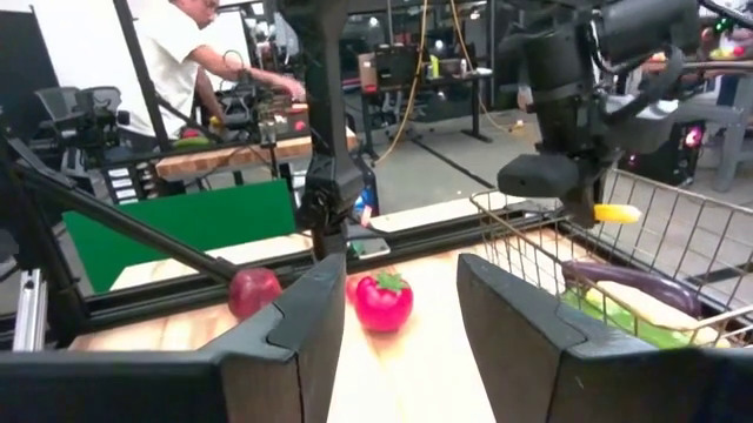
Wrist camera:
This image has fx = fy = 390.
To grasp the dark red apple @ <254, 286>, the jaws have to slide left.
Only counting the approach direction, the dark red apple @ <254, 286> is forward of the fingertip plane by 0.316 metres.
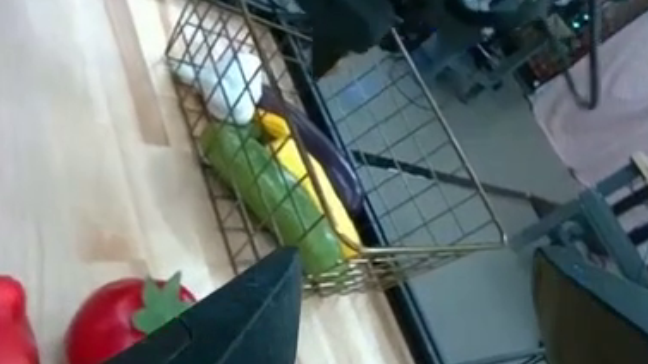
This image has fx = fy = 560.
To grasp the tomato @ <134, 304>, the jaws have to slide left.
Only counting the approach direction, the tomato @ <134, 304> is forward of the fingertip plane by 0.131 metres.
